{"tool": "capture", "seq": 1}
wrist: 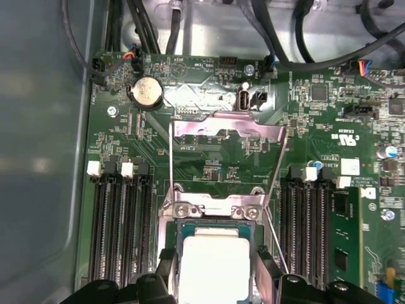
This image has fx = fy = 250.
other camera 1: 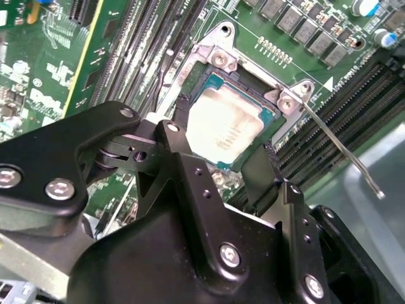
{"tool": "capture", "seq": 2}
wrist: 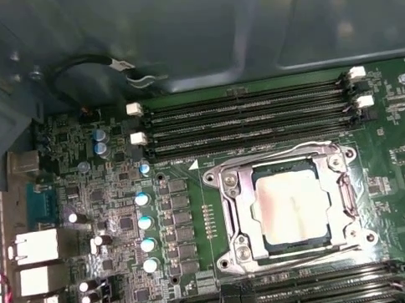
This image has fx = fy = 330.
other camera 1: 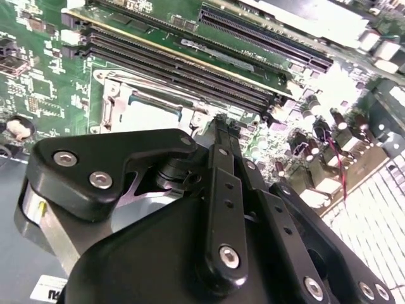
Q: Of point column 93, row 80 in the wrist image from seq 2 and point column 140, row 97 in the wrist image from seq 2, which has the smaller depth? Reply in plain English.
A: The closer one is point column 93, row 80 in the wrist image from seq 2.
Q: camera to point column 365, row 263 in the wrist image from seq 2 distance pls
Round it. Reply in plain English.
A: About 8 in from the camera.
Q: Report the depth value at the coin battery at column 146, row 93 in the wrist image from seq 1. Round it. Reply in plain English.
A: It's roughly 7 in from the lens.
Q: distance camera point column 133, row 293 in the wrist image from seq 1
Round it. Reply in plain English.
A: Approximately 4 in.
